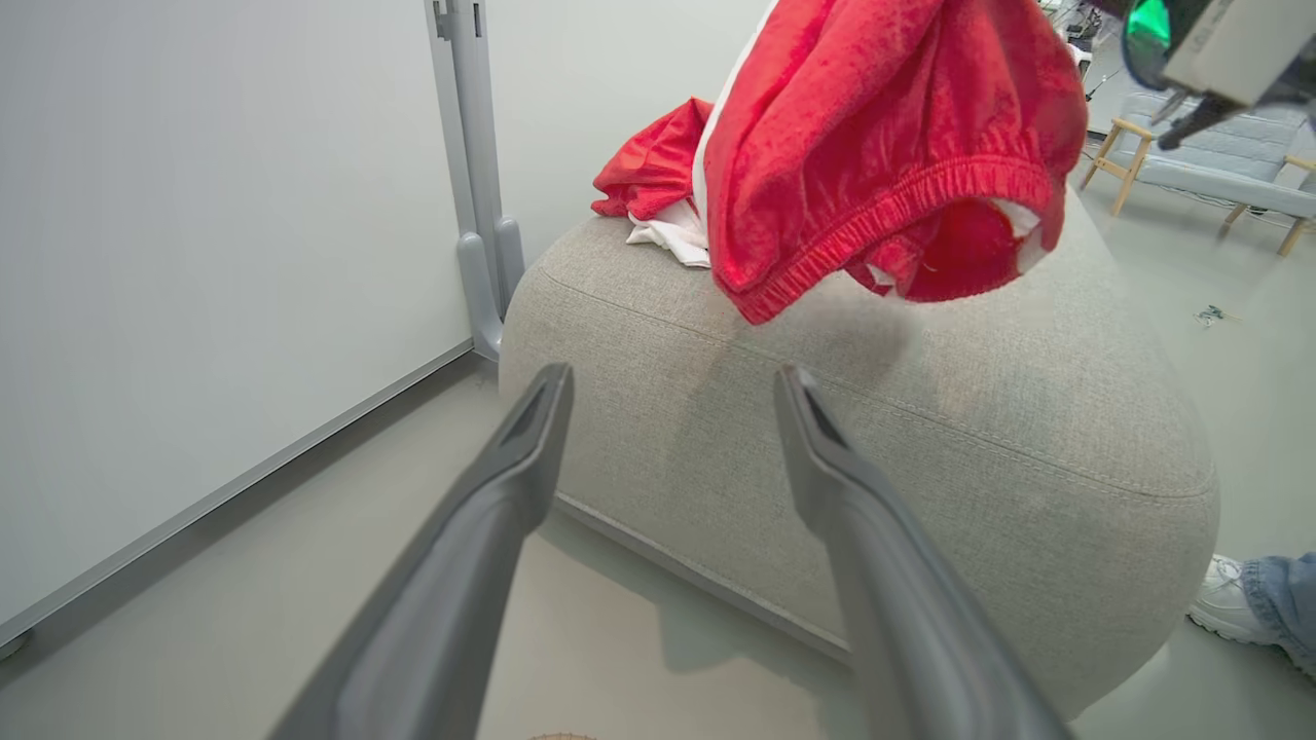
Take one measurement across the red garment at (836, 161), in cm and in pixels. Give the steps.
Physical size ≈ 14.1 cm
Opposite edges: (703, 161), (1075, 161)
Apparent size = 1075 - 703 = 372 px
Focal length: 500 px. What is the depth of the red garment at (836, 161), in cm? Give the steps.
Depth = focal length * physical size / apparent size = 500 * 14.1 / 372 = 19.0 cm
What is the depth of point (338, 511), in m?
0.58
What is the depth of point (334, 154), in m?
0.49
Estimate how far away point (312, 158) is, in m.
0.47
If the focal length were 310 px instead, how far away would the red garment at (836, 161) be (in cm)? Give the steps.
Depth = focal length * physical size / apparent size = 310 * 14.1 / 372 = 11.8 cm
